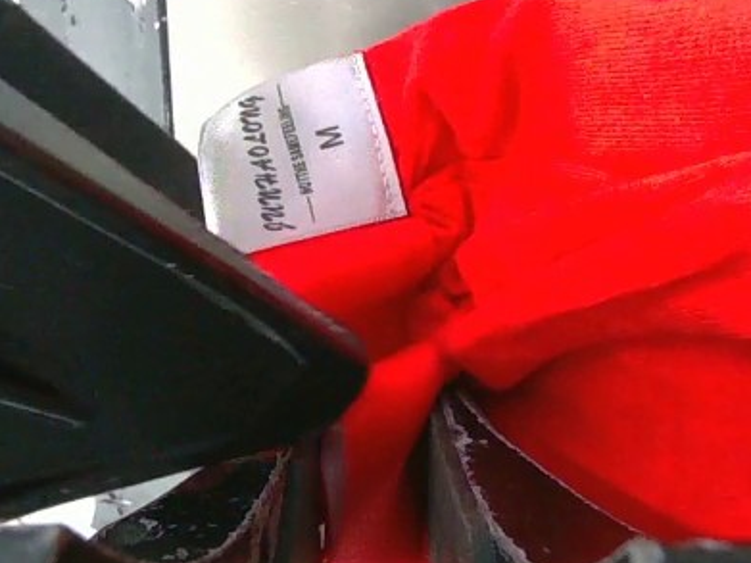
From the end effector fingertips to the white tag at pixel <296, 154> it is 4.8cm.
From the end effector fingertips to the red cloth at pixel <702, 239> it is 7.5cm.
